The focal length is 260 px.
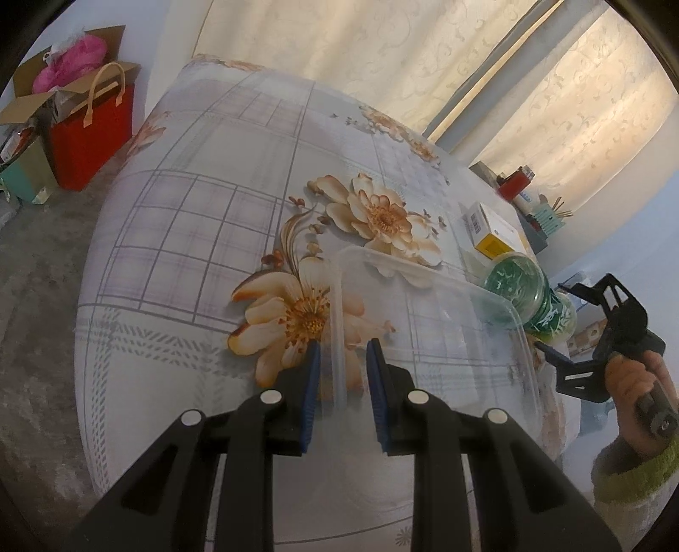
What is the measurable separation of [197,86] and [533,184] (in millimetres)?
1560

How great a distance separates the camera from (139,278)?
10.2 cm

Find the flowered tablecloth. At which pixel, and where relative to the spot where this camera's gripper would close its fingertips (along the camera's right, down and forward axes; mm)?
[204,204], offset (-83, -85, 9)

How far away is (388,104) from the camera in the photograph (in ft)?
2.695

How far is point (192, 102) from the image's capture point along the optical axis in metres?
0.185

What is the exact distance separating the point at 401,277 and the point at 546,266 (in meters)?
1.497

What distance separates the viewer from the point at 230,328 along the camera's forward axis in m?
0.115

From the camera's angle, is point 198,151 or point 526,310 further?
point 526,310

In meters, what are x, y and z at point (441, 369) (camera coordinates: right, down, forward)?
(0.072, 0.060, 0.168)

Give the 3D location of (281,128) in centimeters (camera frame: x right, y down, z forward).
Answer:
(-5.8, -15.7, 22.2)

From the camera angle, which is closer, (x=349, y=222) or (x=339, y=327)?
(x=339, y=327)

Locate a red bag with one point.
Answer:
(89, 140)

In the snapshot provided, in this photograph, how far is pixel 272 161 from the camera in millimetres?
189

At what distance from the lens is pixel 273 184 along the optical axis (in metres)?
0.177

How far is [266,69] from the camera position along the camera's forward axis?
1.019 ft

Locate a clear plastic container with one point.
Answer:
(446, 344)

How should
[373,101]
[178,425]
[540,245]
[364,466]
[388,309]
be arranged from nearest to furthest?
1. [178,425]
2. [364,466]
3. [388,309]
4. [373,101]
5. [540,245]

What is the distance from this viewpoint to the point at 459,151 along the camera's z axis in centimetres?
90.9

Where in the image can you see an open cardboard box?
[51,94]

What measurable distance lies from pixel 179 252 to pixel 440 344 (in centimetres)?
18.1

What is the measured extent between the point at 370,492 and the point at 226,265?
0.143 m
